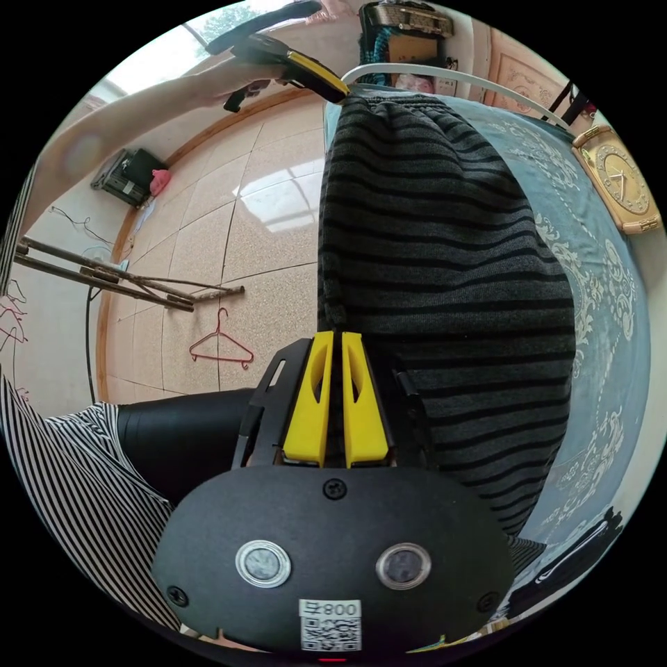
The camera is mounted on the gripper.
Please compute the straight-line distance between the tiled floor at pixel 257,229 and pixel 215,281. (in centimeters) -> I get 42.2 centimeters.
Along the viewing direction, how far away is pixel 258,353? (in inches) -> Approximately 37.4 inches.
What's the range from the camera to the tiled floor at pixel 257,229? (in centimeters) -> 105.2 centimeters, roughly.
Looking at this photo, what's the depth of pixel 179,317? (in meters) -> It's about 1.135 meters away.
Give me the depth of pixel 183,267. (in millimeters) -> Depth: 1187 millimeters.
